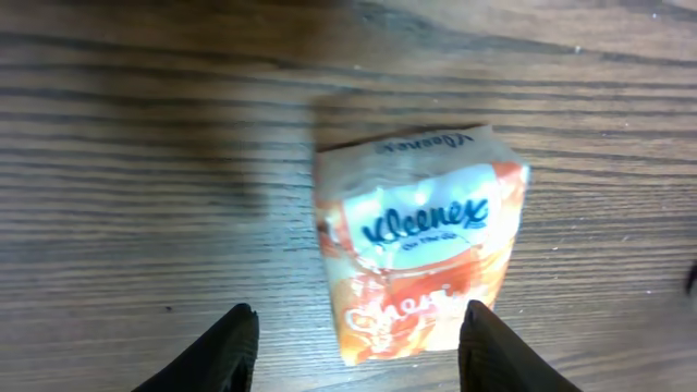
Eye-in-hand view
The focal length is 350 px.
[INFO] distance from point (x=558, y=26) to point (x=41, y=100) (inches): 5.0
[INFO] depth at point (x=83, y=203) (inches): 4.0
[INFO] depth reading for point (x=502, y=122) (inches): 4.0
[INFO] estimated depth of point (x=221, y=244) (inches): 4.5
[INFO] point (x=90, y=97) camera depth (inches): 3.3
[INFO] point (x=349, y=291) to point (x=502, y=122) straight line (inches): 2.5
[INFO] point (x=221, y=244) distance from point (x=90, y=97) (inches): 2.1
